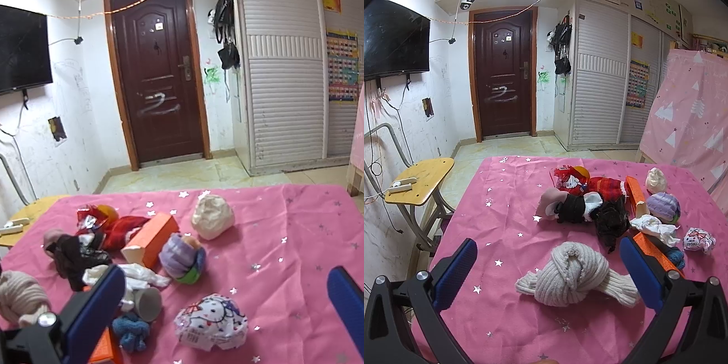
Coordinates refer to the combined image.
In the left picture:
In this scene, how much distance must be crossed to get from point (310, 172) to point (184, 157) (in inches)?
53.36

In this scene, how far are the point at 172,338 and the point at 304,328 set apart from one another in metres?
0.117

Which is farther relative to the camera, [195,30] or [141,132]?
[141,132]

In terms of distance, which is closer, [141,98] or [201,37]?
[201,37]

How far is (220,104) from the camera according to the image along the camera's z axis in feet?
7.999

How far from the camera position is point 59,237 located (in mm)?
298

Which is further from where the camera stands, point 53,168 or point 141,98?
point 141,98

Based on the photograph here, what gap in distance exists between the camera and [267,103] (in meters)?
1.831

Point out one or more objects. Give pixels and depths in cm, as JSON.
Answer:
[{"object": "orange box", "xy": [152, 239], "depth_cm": 28.2}, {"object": "paper cup", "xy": [151, 301], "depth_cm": 20.8}, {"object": "crumpled Hello Kitty wrapper", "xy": [211, 327], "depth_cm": 15.5}, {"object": "cream wad", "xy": [211, 216], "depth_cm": 29.9}, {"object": "pink star-print table", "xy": [301, 277], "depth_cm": 21.5}, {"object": "white crumpled tissue", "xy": [138, 276], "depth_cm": 23.1}]

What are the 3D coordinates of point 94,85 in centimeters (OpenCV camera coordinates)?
(-95.6, -101.9, 233.8)

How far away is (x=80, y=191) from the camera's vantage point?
1.988 m

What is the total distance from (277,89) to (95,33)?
1.912 metres

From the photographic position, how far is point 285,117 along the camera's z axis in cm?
187.9

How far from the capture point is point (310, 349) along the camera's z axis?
141 mm

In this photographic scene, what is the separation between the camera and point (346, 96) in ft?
5.861

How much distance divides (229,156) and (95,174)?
143.0cm

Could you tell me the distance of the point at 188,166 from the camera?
100.50 inches

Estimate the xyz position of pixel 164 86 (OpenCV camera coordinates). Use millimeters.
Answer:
(-203, -992, 2420)
